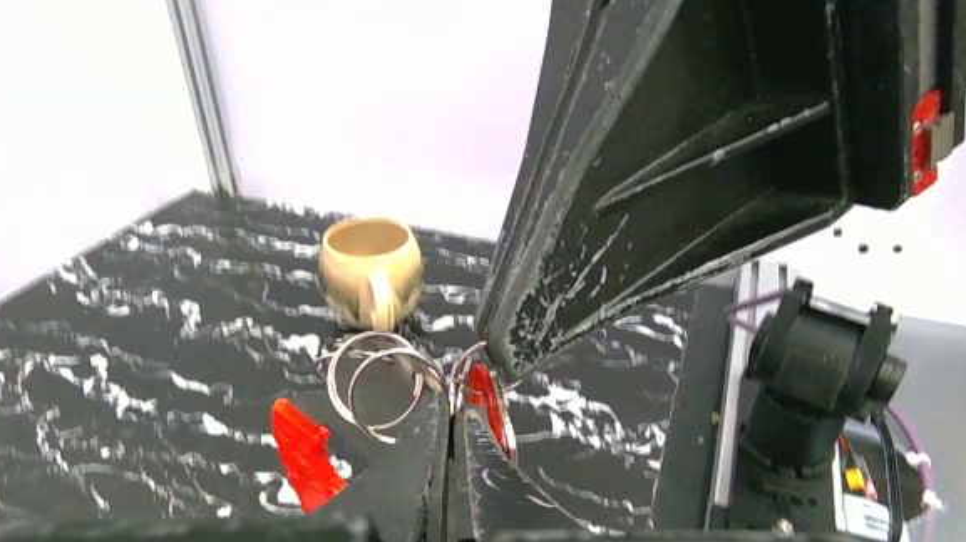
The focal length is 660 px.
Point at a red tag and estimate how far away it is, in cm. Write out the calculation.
Pixel: (300, 435)
Opposite edges: (282, 460), (327, 446)
Size in the image = sqrt((327 - 282)**2 + (460 - 446)**2) = 47 px
Real size ~ 1.5 cm
Depth = focal length * real size / size in the image = 660 * 1.5 / 47 = 21.1 cm
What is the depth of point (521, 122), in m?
0.753
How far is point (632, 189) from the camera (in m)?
0.125
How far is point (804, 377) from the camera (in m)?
0.421
